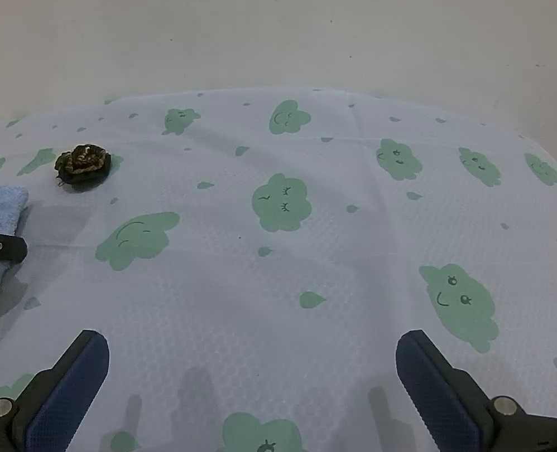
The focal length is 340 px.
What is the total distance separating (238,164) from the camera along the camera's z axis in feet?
0.96

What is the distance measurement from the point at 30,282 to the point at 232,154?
20.3 centimetres

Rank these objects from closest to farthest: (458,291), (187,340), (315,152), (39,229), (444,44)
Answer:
(187,340) < (458,291) < (39,229) < (315,152) < (444,44)

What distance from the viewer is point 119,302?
0.18 m

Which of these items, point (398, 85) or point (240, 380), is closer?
point (240, 380)

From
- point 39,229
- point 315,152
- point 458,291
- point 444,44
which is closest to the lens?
point 458,291

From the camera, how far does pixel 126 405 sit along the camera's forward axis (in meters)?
0.13

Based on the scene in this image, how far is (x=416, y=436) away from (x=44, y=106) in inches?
24.62

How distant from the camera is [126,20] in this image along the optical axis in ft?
1.20

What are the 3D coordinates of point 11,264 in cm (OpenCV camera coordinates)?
(-19.6, 2.8, 19.8)

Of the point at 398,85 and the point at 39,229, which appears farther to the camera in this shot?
the point at 398,85

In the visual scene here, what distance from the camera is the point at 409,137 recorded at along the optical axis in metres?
0.33

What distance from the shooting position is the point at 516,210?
242mm

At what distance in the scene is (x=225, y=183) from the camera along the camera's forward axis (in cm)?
27.3

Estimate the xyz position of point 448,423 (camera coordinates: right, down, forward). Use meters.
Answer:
(0.045, 0.050, 0.070)

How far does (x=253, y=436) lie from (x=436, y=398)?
0.08m

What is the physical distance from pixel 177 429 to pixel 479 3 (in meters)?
0.50

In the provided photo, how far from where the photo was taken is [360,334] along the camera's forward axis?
6.52 inches

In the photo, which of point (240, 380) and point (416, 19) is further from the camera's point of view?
point (416, 19)

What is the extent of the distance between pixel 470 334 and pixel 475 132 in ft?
0.94

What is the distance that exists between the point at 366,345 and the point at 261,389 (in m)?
0.06

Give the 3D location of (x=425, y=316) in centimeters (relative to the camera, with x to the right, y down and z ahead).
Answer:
(8.1, 4.9, 17.2)

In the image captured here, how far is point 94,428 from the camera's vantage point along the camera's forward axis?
121 millimetres
